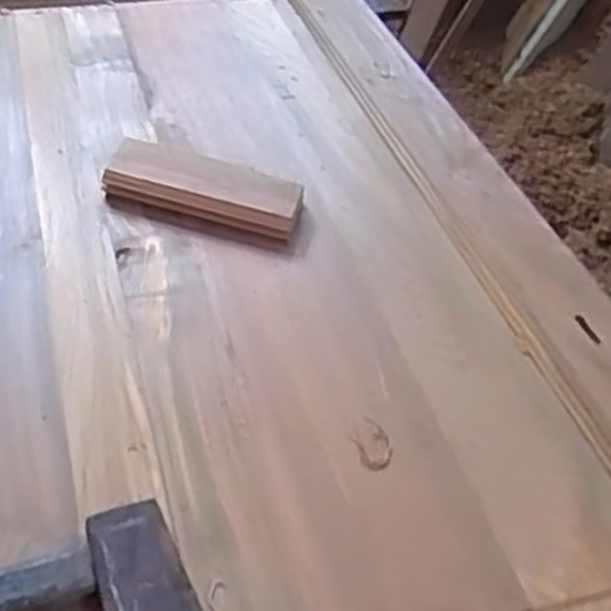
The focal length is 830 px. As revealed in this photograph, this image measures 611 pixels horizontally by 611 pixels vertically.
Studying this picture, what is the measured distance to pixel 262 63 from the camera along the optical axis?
1167 millimetres

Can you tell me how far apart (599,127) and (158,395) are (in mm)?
998

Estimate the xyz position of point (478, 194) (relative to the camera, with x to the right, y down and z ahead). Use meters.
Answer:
(0.209, -0.139, 1.038)

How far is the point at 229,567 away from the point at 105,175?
0.463m

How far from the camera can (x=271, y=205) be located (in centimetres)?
91.4

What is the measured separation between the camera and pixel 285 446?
75.3cm

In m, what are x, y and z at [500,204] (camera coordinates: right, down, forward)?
(0.233, -0.126, 1.032)

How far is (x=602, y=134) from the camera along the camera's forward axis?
4.730ft

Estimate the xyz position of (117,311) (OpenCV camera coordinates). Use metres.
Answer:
(-0.192, 0.006, 0.834)

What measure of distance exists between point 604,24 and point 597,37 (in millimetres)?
26

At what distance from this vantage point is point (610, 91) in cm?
142.6

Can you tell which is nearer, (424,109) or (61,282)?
(61,282)

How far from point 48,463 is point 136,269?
240 millimetres

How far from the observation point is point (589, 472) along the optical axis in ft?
2.589

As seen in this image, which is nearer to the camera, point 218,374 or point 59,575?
point 59,575

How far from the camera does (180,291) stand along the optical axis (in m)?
0.862

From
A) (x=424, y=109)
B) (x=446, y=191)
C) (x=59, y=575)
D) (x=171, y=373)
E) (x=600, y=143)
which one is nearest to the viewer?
(x=59, y=575)

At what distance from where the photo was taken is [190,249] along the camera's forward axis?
0.910 meters

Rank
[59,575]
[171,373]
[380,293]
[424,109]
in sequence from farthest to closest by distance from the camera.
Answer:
[424,109]
[380,293]
[171,373]
[59,575]

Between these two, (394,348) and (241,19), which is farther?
(241,19)

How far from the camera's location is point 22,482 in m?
0.696

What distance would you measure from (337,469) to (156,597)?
0.194 metres

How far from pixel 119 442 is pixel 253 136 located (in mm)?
459
